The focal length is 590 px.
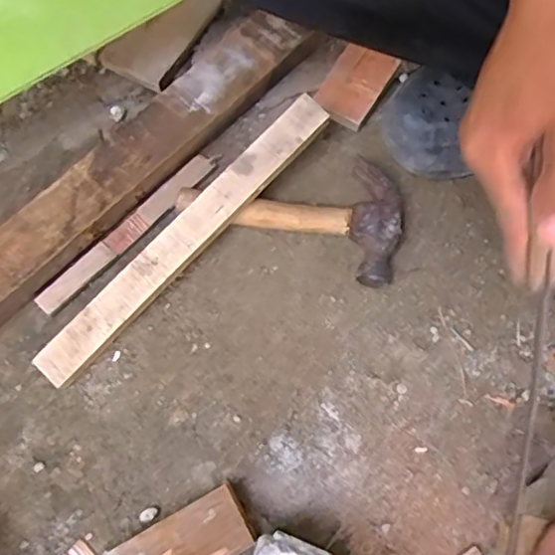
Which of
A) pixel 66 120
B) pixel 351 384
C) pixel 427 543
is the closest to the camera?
pixel 427 543

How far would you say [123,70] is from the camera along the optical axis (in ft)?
2.080

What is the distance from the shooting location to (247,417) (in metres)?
0.524

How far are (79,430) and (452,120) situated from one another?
0.447 metres

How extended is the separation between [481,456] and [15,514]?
40.7 centimetres

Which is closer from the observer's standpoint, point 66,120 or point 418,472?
point 418,472

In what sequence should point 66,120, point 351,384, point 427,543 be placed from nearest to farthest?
point 427,543
point 351,384
point 66,120

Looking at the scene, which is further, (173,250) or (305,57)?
(305,57)

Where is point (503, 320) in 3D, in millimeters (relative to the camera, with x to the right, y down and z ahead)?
(213, 41, 551)

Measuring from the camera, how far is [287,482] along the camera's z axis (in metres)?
0.500

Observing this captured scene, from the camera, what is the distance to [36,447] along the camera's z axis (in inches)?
20.46

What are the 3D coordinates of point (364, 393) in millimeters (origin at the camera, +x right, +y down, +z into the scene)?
(79, 105, 532)

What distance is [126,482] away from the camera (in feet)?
1.666

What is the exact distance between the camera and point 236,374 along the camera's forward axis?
0.539m

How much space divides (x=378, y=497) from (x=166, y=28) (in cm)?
52.3

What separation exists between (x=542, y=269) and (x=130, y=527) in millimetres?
386

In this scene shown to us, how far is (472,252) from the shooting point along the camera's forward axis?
57.4cm

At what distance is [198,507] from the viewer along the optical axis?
1.523 feet

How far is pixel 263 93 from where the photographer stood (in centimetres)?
63.7

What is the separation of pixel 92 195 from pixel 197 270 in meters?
0.121

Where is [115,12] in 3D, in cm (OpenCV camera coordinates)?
(-15.3, -25.2, 55.6)

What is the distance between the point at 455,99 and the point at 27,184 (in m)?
0.440
